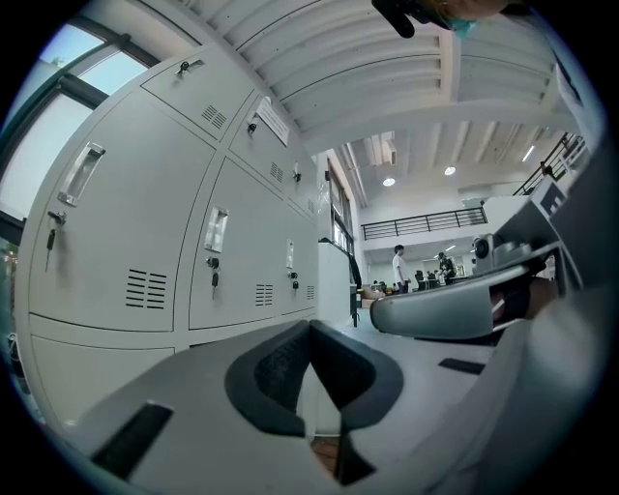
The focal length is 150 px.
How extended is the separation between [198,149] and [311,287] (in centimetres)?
63.9

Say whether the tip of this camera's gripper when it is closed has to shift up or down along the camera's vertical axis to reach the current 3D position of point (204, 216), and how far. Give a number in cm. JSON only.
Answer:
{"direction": "up", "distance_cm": 11.6}

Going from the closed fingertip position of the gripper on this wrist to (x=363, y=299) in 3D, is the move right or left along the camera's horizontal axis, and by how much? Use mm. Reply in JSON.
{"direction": "right", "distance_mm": 1615}

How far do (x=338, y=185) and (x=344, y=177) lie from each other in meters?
0.394

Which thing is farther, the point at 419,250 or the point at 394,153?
the point at 419,250

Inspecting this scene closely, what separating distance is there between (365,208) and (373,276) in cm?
303.8

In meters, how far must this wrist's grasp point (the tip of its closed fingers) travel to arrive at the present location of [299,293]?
0.472

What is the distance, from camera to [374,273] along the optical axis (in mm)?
6208

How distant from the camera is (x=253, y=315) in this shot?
0.352 m

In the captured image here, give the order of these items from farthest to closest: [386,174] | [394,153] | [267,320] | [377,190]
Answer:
[377,190], [386,174], [394,153], [267,320]

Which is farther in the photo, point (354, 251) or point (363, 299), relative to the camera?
point (354, 251)

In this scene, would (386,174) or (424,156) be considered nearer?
(424,156)

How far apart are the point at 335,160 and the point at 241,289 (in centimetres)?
441.9

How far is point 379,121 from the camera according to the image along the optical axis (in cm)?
111.8

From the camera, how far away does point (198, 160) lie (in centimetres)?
25.4

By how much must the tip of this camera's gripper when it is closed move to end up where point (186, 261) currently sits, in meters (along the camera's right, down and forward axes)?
(-0.240, -0.023, 0.117)

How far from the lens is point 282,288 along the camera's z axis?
47.7 centimetres

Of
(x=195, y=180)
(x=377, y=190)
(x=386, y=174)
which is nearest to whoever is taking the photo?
(x=195, y=180)

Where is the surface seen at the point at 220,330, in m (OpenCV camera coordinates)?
(-0.194, 0.185, 0.262)

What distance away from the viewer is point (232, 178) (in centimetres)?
34.0

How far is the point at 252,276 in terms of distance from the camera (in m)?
0.372

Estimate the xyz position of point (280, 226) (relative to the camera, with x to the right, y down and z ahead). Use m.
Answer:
(-0.103, -0.066, 0.505)

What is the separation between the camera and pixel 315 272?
0.711 metres

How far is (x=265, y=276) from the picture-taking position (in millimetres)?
413

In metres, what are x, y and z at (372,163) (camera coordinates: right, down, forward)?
(2.147, -2.763, 4.332)

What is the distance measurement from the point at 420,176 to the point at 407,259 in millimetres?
3515

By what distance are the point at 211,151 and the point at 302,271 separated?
1.674 ft
